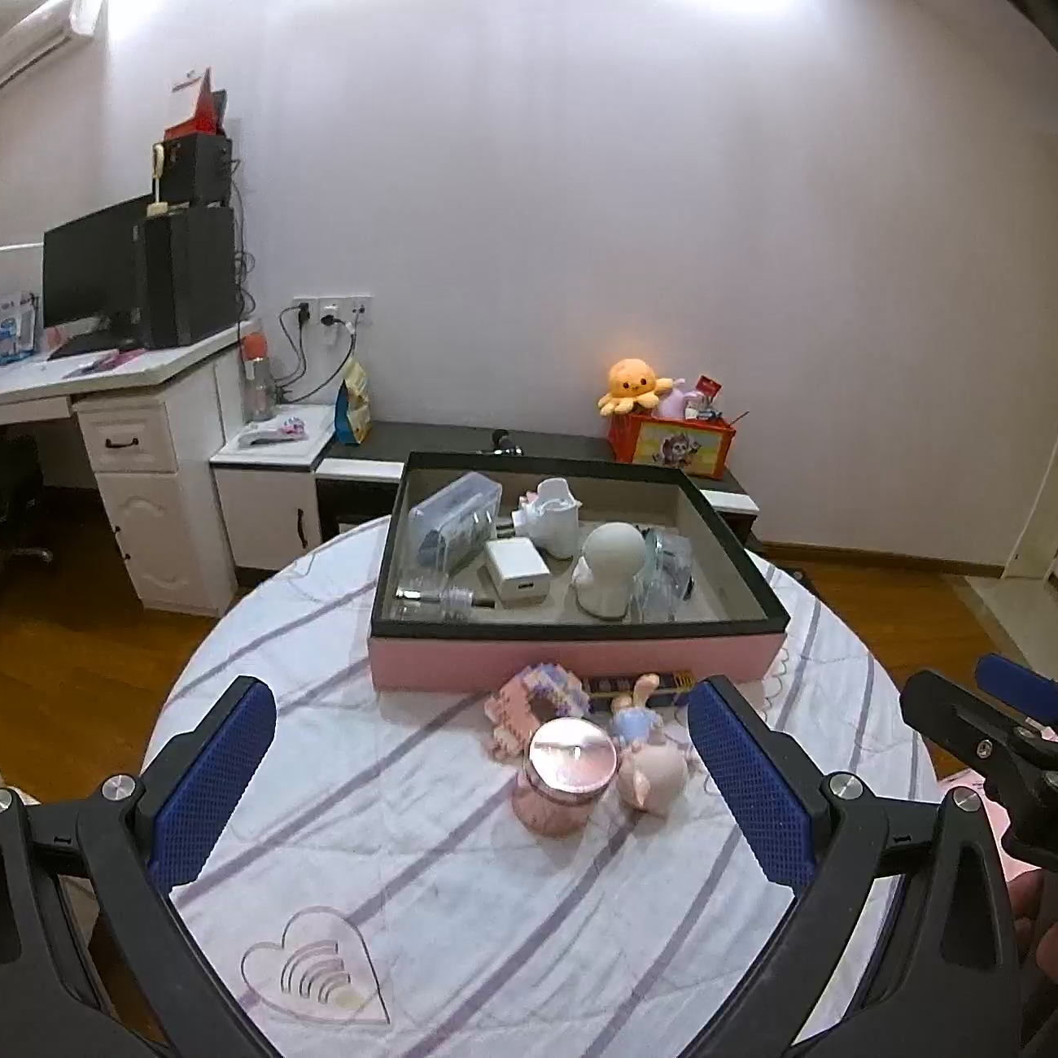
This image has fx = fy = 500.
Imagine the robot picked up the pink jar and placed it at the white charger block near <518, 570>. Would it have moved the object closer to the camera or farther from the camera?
farther

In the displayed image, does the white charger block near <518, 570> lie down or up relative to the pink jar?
up

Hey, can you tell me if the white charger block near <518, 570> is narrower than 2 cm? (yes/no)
No

